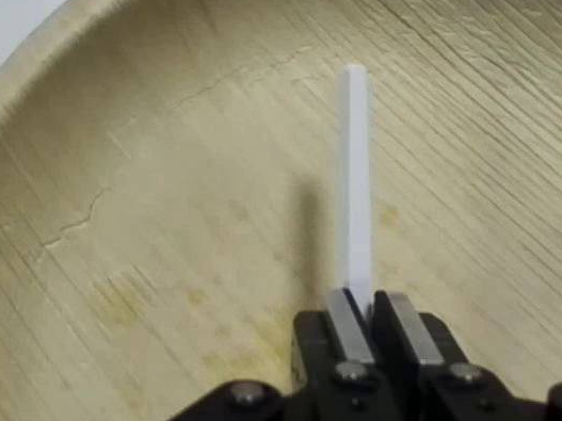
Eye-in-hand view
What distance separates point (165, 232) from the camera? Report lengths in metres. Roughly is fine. 0.21 metres
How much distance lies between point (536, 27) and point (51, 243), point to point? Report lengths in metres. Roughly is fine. 0.14 metres
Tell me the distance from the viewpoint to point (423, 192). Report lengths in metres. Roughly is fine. 0.22 metres
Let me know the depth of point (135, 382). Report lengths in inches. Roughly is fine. 8 inches
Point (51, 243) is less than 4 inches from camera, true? No
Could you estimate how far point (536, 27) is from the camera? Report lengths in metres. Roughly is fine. 0.22 metres
